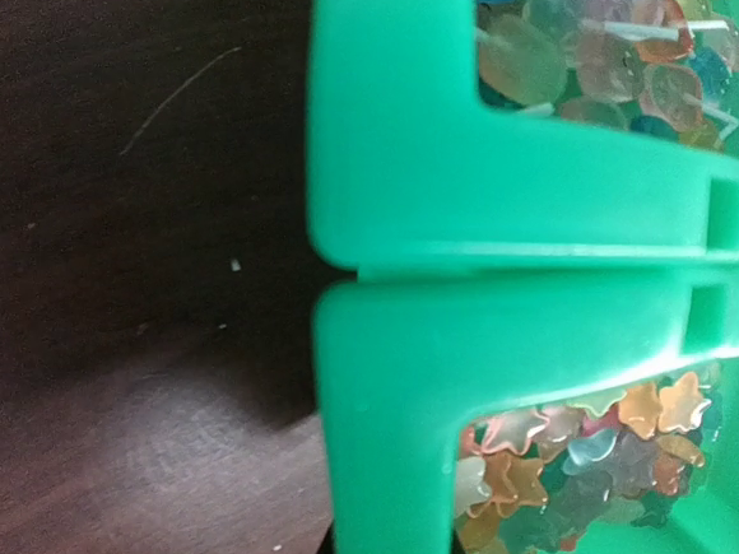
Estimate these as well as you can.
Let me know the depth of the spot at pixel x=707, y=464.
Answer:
12.5 cm
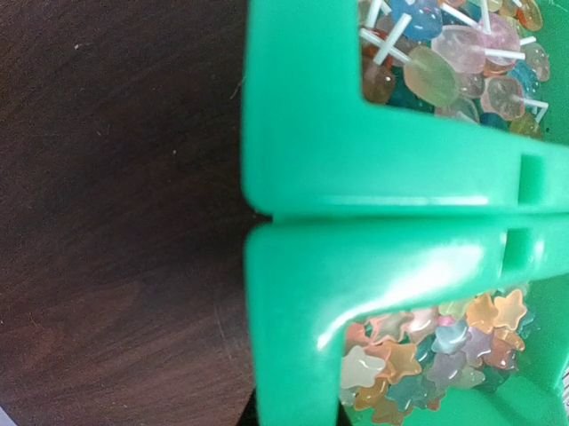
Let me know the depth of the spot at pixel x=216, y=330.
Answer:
15.5 cm
